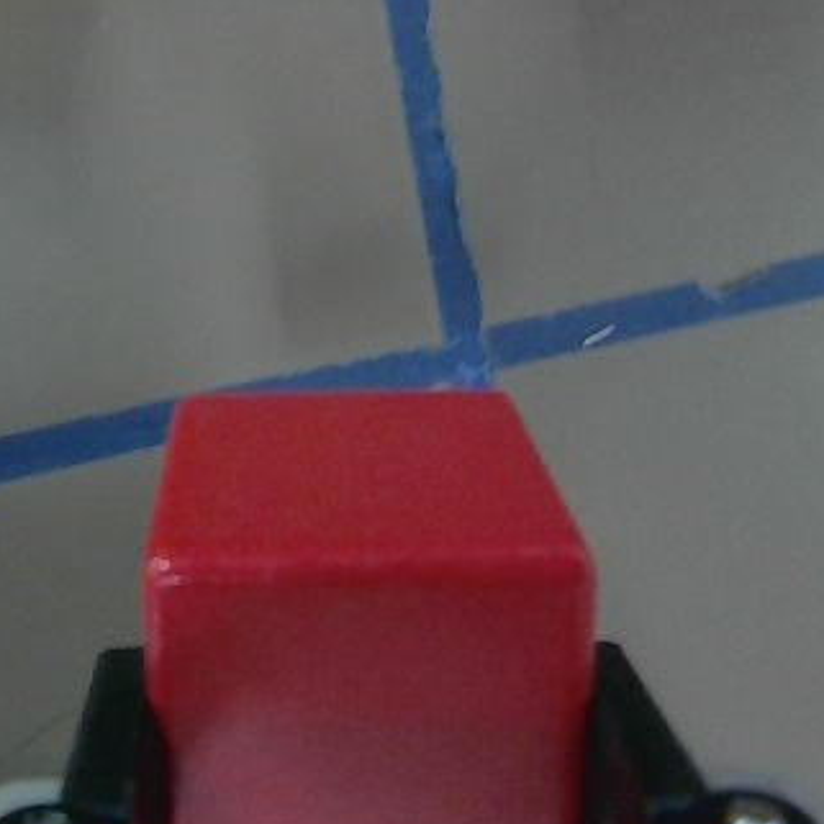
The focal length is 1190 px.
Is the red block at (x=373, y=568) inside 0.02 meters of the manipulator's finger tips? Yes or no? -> No.
